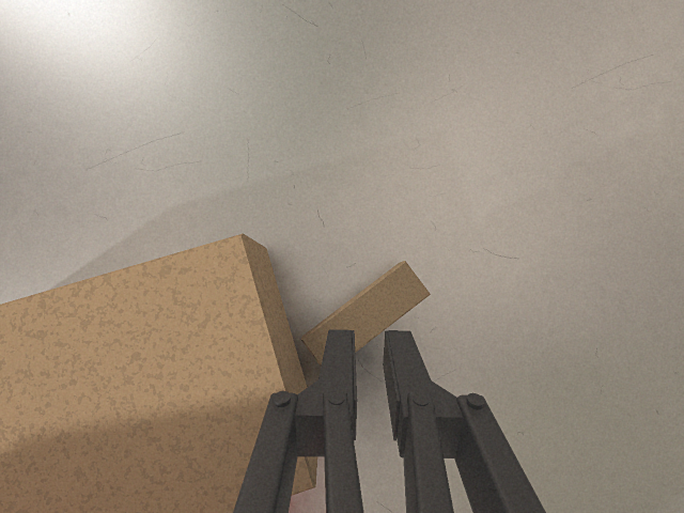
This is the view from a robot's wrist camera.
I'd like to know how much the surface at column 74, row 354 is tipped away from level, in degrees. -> 0 deg
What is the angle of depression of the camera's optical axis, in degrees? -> 85 deg
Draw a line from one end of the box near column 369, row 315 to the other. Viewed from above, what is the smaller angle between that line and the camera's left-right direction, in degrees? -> 37 deg
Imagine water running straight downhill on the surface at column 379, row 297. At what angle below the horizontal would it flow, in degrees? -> 0 deg
